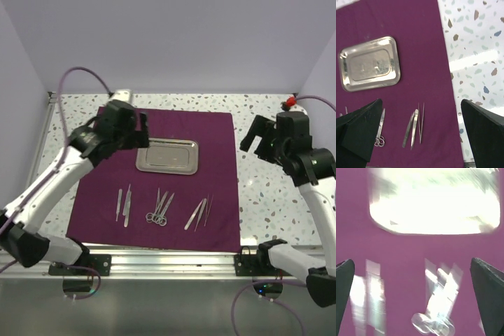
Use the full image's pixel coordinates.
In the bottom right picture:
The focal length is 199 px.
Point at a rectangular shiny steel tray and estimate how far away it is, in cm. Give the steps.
Position in the image: (434, 189)
Endpoints: (370, 189), (499, 189)
Size in the image = 499 − 370 = 129 px
Real size ≈ 26.4 cm
Depth = focal length × real size ÷ size in the image = 199 × 26.4 ÷ 129 = 40.7 cm
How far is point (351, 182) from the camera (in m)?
0.37
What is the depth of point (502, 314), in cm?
9.3
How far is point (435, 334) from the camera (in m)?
0.39
